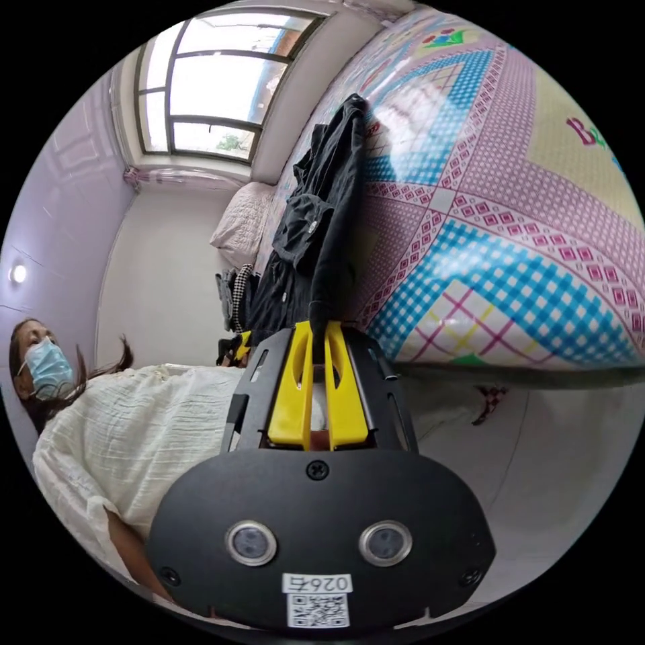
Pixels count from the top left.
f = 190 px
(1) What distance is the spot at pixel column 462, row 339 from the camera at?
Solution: Roughly 136 millimeters.
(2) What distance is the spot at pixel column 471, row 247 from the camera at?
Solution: Roughly 130 millimeters.
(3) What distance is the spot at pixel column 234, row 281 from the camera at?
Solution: Roughly 1270 millimeters.
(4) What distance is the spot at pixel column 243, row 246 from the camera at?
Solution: Roughly 2181 millimeters.
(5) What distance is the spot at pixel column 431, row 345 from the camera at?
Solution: Roughly 166 millimeters.
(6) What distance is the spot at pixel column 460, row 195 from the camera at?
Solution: Roughly 131 millimeters.
